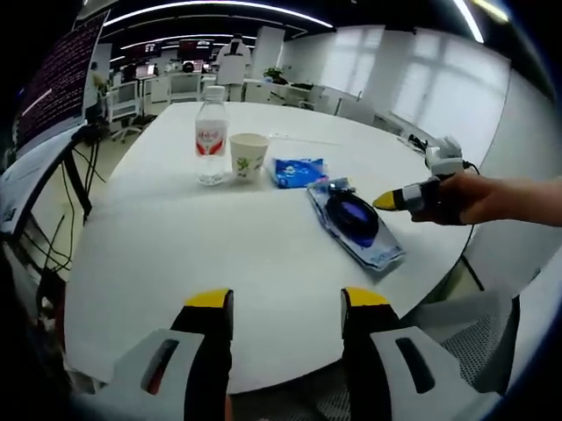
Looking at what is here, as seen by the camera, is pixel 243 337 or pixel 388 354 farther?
pixel 243 337

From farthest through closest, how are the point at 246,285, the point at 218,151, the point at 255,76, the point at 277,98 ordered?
the point at 255,76 → the point at 277,98 → the point at 218,151 → the point at 246,285

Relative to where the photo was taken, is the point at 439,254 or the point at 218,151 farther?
the point at 439,254

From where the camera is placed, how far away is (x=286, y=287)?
0.706 feet

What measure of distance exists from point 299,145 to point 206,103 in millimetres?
369

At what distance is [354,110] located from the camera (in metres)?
1.76

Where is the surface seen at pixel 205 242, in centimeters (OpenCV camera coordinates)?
(-11.2, 4.4, 23.5)

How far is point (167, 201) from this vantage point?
0.890ft

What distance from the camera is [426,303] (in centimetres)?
22.0

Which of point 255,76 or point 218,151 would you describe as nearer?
point 218,151

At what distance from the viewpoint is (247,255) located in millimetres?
237

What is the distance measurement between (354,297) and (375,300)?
0.01 m

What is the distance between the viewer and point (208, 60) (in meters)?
2.27

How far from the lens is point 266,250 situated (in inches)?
9.87

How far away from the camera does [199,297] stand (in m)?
0.09

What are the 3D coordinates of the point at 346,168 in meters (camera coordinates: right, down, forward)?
(0.171, -0.120, 0.513)

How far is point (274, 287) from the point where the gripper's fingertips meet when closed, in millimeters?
99

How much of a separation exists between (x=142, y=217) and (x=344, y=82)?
4.10 m

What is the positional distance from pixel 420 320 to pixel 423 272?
11.0 cm

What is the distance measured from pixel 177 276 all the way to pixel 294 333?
0.500 feet

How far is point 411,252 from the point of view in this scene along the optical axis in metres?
0.31

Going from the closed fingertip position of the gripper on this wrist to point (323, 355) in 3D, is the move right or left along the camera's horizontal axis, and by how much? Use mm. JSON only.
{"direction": "right", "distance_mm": 42}

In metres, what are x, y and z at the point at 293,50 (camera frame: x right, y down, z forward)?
(0.192, -4.908, 4.146)

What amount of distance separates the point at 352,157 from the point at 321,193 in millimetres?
321

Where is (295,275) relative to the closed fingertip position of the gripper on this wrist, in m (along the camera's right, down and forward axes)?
(0.013, 0.034, 0.106)

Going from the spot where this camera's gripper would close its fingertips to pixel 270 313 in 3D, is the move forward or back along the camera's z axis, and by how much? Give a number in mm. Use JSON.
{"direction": "forward", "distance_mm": 61}

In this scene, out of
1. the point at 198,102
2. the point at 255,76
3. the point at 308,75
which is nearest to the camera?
the point at 198,102
